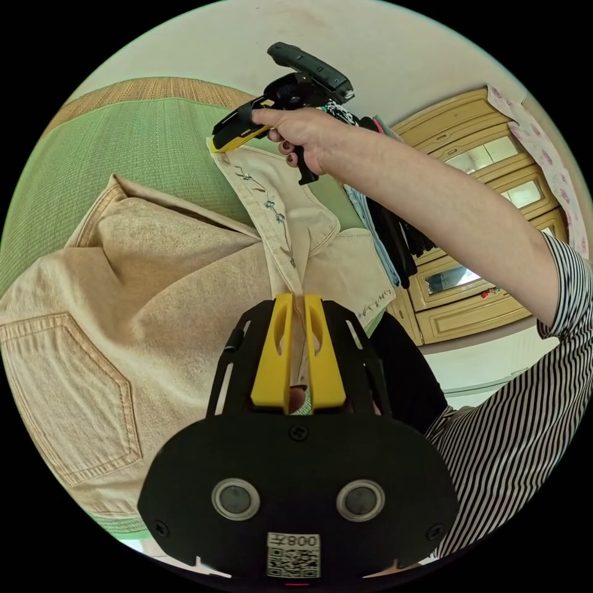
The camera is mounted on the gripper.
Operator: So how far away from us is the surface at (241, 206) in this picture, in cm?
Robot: 21.7
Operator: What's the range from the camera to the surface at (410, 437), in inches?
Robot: 1.6
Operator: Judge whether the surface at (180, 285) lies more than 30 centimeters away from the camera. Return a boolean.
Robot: False
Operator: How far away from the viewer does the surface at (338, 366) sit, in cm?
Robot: 7.4
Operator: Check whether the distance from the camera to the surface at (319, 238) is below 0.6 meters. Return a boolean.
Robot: True
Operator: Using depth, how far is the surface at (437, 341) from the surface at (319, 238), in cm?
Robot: 164.4
